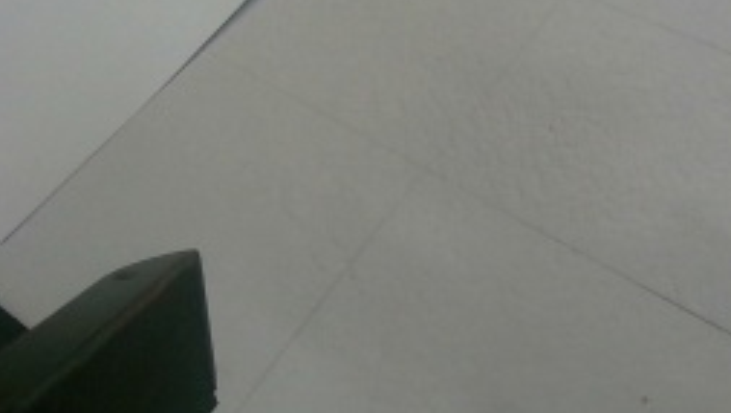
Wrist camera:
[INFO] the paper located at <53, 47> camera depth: 26.3 cm
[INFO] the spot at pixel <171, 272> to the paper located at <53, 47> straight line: 20.9 cm
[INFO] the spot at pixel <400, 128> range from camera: 21.1 cm
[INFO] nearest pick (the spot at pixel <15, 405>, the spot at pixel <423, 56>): The spot at pixel <15, 405>
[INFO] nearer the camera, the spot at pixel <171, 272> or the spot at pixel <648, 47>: The spot at pixel <171, 272>
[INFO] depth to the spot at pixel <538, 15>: 22.3 cm
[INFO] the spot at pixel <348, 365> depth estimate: 17.5 cm
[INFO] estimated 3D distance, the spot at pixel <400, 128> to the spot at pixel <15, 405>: 16.2 cm
